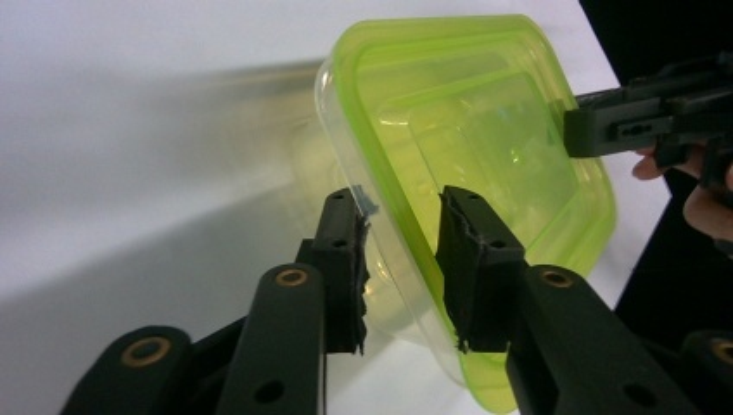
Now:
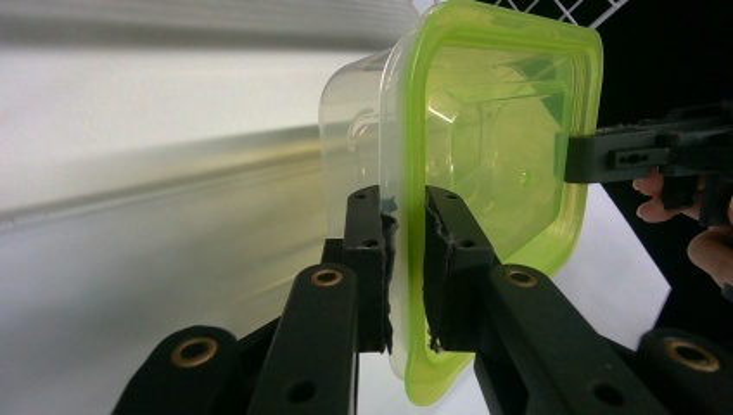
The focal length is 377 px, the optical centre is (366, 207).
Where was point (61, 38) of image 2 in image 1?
out of view
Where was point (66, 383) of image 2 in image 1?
[50, 140]
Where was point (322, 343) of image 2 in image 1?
on the gripper
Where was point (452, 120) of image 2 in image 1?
moved
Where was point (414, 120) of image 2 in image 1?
moved
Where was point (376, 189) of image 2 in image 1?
moved
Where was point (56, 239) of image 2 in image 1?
out of view
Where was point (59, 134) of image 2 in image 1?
out of view
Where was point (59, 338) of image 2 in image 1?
[34, 83]
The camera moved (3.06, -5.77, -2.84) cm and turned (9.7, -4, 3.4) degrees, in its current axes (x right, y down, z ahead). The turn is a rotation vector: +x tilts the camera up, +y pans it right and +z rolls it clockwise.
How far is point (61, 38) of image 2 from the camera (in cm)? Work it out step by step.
Same point in image 1: out of view, so can't triangulate
Depth by eye ≈ 17.2 cm
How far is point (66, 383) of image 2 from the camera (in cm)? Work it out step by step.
Same point in image 1: (50, 140)
Lens distortion: small
Without the rotation = (50, 140) rotated by (-9.7, 4, -3.4) degrees = (94, 223)
Parallax in y = 223 - 383 = -160 px
Pixels from centre = 223 - 207 = 16 px
Depth = (focal length × move down - pixels from centre × move ahead) / parallax = (377 × (-5.77) - 16 × (-2.84)) / (-160) = (-2175.29 - (-45.44)) / (-160) = -2129.85 / (-160) = 13.3 cm
